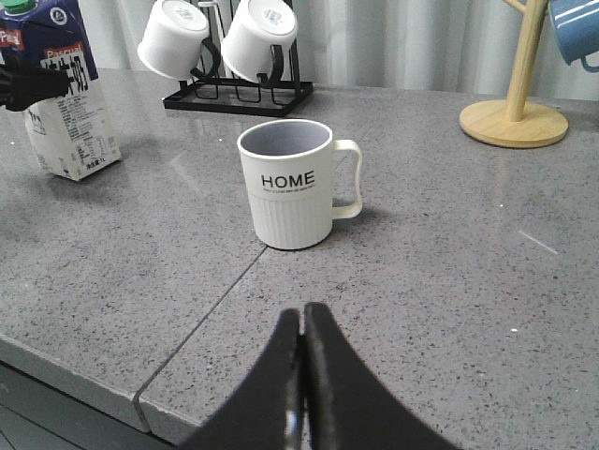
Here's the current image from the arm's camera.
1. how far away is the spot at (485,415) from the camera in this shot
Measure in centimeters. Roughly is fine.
It's roughly 27 cm from the lens.
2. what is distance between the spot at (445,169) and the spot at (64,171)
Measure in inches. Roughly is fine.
Straight line: 18 in.
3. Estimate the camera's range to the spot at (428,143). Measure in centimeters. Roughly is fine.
It's 58 cm away.
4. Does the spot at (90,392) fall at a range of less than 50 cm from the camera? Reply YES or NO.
YES.
